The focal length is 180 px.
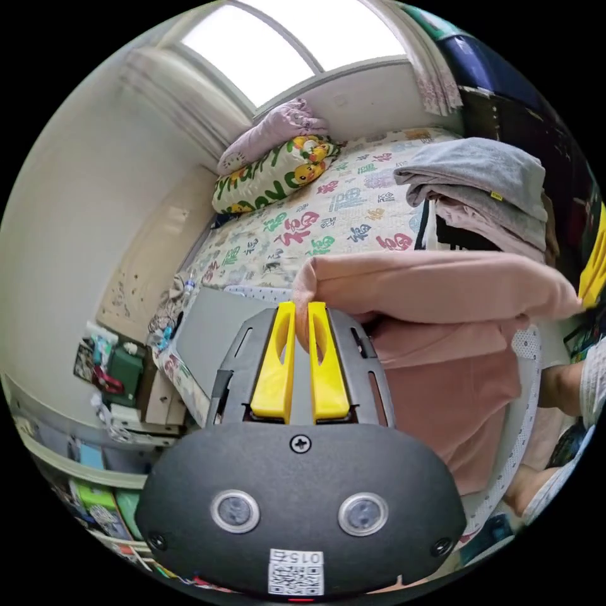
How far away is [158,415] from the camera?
1.029 m

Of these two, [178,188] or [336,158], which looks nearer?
[336,158]

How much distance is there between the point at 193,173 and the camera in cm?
149.5

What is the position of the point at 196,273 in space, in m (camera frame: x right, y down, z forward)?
(-0.885, -0.298, 1.332)

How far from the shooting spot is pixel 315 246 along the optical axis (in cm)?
69.5

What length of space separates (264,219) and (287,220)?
0.842 ft

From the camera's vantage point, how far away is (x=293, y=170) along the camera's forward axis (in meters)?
0.899

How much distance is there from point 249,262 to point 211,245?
2.522 ft

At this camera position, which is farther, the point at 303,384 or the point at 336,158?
the point at 336,158

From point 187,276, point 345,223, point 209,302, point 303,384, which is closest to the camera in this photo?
point 303,384

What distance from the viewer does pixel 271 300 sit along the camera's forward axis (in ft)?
2.265

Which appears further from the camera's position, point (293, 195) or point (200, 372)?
point (293, 195)

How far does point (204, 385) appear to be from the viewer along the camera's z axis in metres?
0.693

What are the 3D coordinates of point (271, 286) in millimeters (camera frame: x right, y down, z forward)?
(-126, -89, 732)

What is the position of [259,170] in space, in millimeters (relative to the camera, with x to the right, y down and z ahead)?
(-296, -981, 1023)

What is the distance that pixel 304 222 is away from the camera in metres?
0.818

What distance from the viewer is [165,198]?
133.0cm

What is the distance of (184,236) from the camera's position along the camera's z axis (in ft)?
5.113

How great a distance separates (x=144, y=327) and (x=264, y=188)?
164.0cm

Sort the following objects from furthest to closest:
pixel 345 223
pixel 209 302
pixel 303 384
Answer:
pixel 209 302 → pixel 345 223 → pixel 303 384

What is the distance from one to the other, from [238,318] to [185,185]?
6.287ft

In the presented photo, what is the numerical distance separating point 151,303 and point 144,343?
39.1cm

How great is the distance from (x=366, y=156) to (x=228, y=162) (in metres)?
1.086
